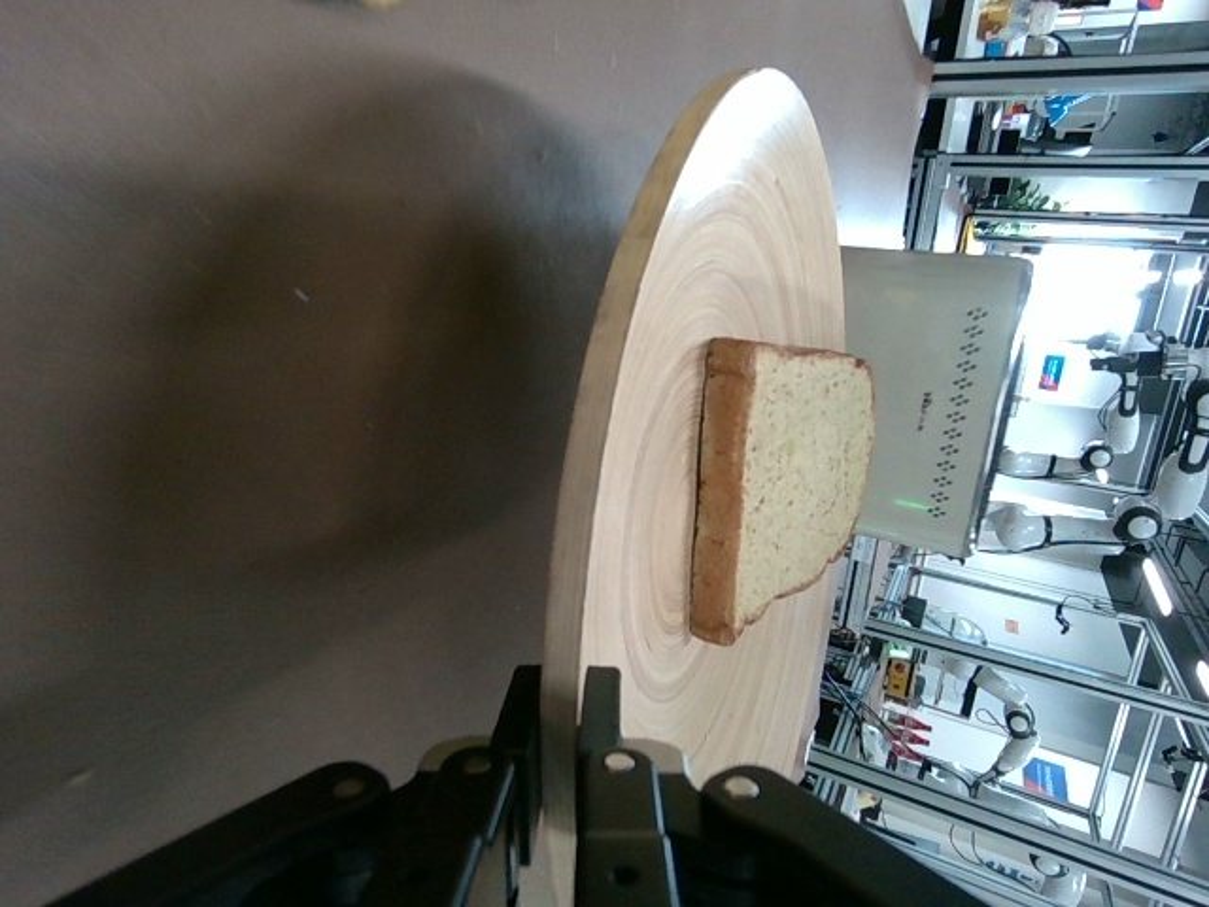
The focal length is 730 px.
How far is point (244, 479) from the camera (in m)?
0.17
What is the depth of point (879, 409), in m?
0.60
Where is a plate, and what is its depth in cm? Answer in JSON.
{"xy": [660, 376], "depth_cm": 21.6}
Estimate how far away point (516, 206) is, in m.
0.25
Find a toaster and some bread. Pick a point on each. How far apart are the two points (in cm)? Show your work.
Toaster: pixel (936, 405), depth ≈ 57.6 cm
Bread: pixel (784, 473), depth ≈ 26.4 cm
Gap across the image ≈ 20.0 cm
Depth gap = 57.6 - 26.4 = 31.2 cm
Straight-line distance = √(gap across the image² + depth gap²) = √(20.0² + 31.2²) = 37.1 cm
